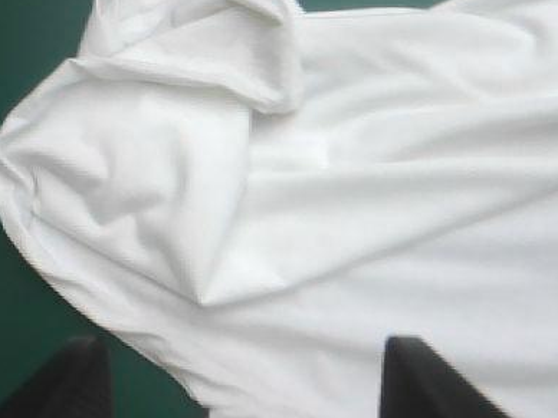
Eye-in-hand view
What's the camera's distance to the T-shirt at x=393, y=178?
37.4 cm
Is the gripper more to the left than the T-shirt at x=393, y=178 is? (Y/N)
Y
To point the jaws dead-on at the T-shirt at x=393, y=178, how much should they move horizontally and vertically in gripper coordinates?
right: 8.0 cm / down: 5.0 cm
